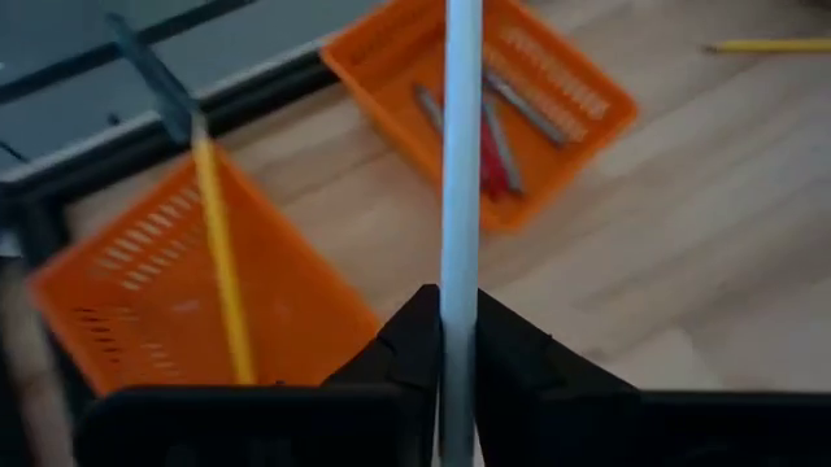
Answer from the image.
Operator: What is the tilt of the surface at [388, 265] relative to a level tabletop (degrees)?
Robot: 0
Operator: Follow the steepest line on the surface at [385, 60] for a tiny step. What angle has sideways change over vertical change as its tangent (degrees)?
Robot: 13
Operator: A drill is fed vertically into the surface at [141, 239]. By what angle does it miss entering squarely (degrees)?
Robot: 78
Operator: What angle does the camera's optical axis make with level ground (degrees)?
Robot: 74
